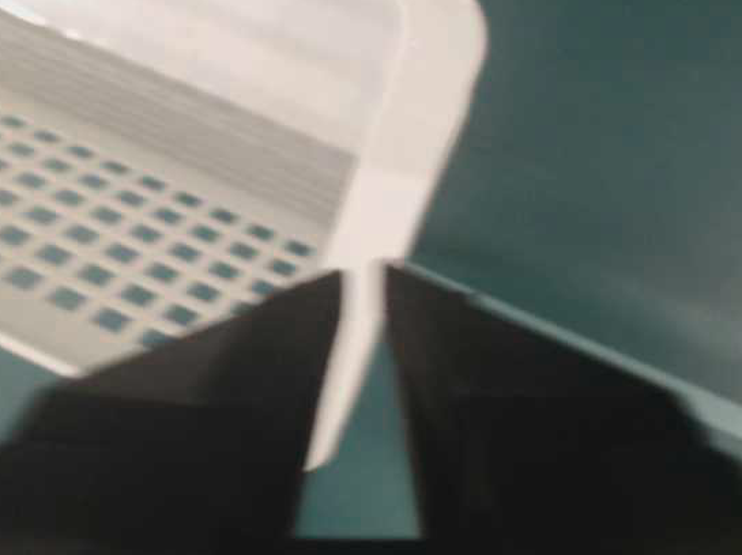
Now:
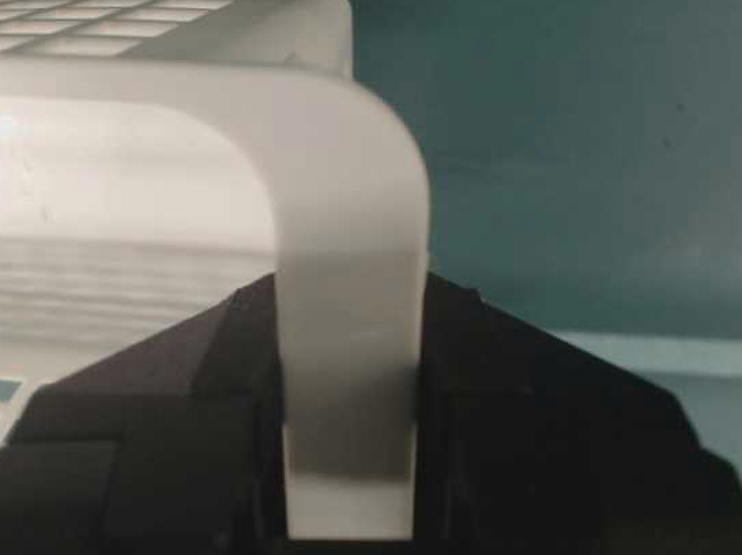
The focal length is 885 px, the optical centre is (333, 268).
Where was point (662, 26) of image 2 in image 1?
[671, 101]
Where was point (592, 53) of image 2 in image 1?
[615, 102]
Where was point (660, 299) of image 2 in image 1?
[598, 309]
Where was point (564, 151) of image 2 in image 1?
[568, 168]
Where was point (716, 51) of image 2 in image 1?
[703, 133]
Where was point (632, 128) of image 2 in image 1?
[623, 169]
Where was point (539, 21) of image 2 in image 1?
[586, 64]
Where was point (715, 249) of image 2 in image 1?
[651, 284]
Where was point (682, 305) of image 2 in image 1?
[613, 319]
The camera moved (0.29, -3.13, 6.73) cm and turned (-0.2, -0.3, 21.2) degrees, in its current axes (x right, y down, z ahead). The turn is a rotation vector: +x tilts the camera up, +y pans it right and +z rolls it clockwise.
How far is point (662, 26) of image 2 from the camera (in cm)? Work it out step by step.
Same point in image 1: (671, 101)
Lens distortion: small
With the camera's turn undone = (671, 101) rotated by (0.2, 0.3, -21.2) degrees = (592, -15)
Shift in x = 592 - 662 = -70 px
Pixels from centre = 592 - 333 = 259 px
Depth = (focal length · move right - pixels from centre · move ahead) / shift = (885 · 0.29 - 259 · 6.73) / (-70) = (256.65 - 1743.07) / (-70) = -1486.42 / (-70) = 21.2 cm
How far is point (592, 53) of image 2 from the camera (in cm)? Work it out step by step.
Same point in image 1: (615, 102)
Lens distortion: small
With the camera's turn undone = (615, 102) rotated by (0.2, 0.3, -21.2) degrees = (540, 7)
Shift in x = 540 - 592 = -52 px
Pixels from centre = 540 - 333 = 207 px
Depth = (focal length · move right - pixels from centre · move ahead) / shift = (885 · 0.29 - 207 · 6.73) / (-52) = (256.65 - 1393.11) / (-52) = -1136.46 / (-52) = 21.9 cm
